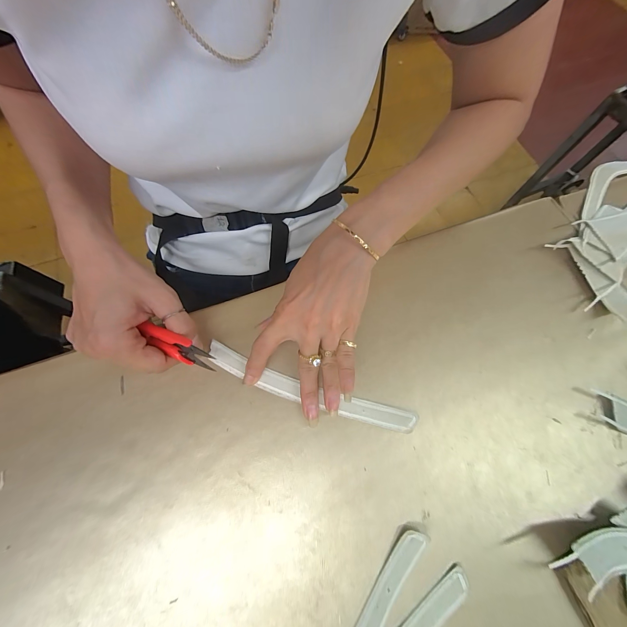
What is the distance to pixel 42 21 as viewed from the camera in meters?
0.13

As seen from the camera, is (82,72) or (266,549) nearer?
(82,72)

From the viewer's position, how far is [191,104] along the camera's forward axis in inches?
6.62

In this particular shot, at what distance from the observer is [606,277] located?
277 millimetres

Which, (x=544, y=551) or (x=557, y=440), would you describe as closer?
(x=544, y=551)

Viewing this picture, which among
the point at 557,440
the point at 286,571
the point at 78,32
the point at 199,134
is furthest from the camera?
the point at 557,440

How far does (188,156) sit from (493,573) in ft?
1.24

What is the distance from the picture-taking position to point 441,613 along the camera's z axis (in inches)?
7.60

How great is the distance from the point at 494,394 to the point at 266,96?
299 mm

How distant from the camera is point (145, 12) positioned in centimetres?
13.5

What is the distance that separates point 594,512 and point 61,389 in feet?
1.49

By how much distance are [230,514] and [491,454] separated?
0.22 metres

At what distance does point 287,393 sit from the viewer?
24.4cm

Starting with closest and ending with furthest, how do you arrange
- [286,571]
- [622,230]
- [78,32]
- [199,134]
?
[78,32] → [199,134] → [286,571] → [622,230]

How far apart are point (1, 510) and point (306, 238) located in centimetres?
36.6

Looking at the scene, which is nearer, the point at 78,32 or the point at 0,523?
the point at 78,32

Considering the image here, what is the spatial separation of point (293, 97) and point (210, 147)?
0.07m

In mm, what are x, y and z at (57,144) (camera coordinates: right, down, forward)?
(-218, -144, 232)

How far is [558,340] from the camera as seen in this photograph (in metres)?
0.27

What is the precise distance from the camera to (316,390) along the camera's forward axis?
237 millimetres

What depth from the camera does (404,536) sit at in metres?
0.20

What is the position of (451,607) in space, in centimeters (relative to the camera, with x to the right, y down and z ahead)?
(9.8, 20.9, 19.3)

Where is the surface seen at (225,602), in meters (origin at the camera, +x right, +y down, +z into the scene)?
(-0.063, 0.207, 0.195)
